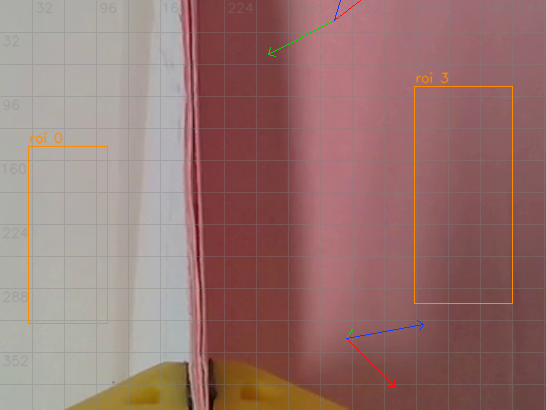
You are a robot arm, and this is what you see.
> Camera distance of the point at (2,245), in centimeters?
In this image, the depth of the point at (2,245) is roughly 39 cm.
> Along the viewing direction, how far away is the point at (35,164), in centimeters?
The point at (35,164) appears at a camera distance of 39 cm.
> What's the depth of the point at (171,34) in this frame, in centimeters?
The point at (171,34) has a depth from the camera of 37 cm.
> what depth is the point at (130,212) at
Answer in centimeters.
Relative to the camera, the point at (130,212) sits at a depth of 43 cm.
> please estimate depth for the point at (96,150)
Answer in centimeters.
The point at (96,150) sits 41 cm from the camera.
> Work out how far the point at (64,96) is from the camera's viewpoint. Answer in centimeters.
The camera is separated from the point at (64,96) by 39 cm.
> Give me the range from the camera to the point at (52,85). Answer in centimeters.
Relative to the camera, the point at (52,85) sits at a depth of 39 cm.
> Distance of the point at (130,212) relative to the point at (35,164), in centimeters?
The point at (35,164) and the point at (130,212) sit about 8 cm from each other.
